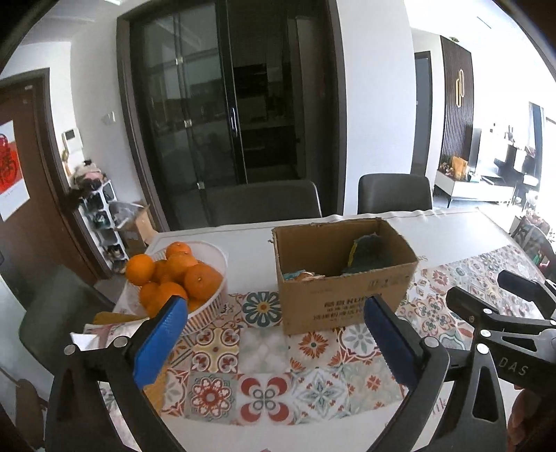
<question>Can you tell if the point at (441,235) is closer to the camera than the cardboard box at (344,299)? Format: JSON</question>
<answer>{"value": false}</answer>
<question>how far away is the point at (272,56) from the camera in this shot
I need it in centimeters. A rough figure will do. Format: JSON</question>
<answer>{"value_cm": 143}</answer>
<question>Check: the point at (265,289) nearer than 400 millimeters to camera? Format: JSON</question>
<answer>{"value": false}</answer>
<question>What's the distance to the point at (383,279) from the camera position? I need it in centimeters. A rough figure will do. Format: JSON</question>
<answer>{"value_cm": 30}</answer>
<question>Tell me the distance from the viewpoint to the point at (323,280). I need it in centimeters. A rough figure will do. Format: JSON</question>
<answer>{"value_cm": 29}</answer>
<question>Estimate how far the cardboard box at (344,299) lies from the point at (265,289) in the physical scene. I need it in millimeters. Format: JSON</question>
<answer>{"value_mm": 211}</answer>
